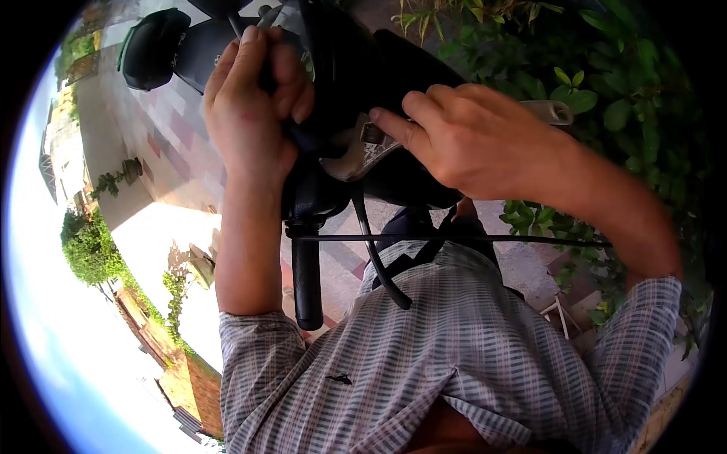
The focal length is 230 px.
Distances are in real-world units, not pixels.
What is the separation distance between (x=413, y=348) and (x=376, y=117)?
0.225m

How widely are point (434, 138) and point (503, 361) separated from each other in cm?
20.3

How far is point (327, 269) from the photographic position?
2.023m

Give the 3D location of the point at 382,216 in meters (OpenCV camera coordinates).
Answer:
(0.106, -0.095, 1.500)

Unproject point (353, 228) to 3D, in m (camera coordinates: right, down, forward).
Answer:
(-0.091, -0.020, 1.624)

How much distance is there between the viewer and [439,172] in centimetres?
14.5

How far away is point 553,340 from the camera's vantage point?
0.168 m

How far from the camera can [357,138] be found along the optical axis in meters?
0.198

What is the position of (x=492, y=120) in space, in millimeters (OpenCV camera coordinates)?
(82, -72, 124)

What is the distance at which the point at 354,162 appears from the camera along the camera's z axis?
0.196 metres

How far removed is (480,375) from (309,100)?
0.268 metres

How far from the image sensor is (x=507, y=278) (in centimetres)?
137.9

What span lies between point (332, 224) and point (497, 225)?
3.655 feet

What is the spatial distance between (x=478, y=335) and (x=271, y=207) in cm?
23.8

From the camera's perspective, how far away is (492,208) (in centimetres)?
122.3

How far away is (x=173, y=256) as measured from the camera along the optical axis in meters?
2.846

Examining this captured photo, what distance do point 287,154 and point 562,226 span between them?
71.9 cm

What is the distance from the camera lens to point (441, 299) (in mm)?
277
